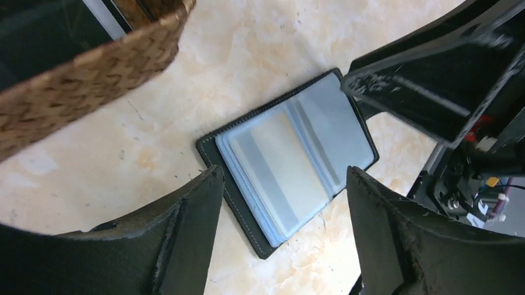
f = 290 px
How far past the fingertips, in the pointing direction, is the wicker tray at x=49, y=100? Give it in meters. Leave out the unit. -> 0.007
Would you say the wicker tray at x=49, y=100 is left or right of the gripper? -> left
